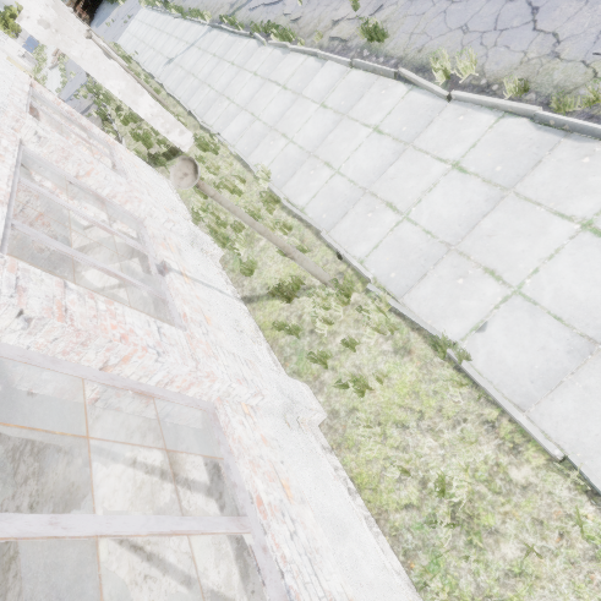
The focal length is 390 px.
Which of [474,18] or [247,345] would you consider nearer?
[247,345]

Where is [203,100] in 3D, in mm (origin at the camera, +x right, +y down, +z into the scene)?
(-3251, -6678, 12747)

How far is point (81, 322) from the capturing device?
2.98 metres

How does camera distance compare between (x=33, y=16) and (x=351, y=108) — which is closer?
(x=351, y=108)

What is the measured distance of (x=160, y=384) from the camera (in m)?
3.65

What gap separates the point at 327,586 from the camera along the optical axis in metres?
3.14

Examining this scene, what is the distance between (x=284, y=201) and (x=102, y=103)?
20358 mm

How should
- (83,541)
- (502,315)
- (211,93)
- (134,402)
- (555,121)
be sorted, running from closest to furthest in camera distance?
(134,402), (502,315), (555,121), (83,541), (211,93)

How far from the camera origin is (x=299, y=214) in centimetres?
731

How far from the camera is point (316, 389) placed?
5756 mm

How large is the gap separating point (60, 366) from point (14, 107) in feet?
16.7

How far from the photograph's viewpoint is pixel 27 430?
8.09m

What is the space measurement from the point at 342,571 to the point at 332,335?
10.2ft

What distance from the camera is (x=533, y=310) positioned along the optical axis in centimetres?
446

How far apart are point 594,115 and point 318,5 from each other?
8.63 meters

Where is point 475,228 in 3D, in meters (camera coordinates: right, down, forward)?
(2.31, -0.97, 5.30)

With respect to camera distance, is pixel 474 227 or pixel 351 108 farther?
pixel 351 108

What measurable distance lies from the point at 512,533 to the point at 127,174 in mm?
9141

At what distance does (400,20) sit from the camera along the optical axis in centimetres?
808

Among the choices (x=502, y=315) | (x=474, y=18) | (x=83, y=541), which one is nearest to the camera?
(x=502, y=315)

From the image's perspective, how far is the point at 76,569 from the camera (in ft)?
17.9

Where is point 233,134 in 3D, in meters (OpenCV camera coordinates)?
(-1.84, -4.53, 10.41)

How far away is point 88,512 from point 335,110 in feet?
27.9
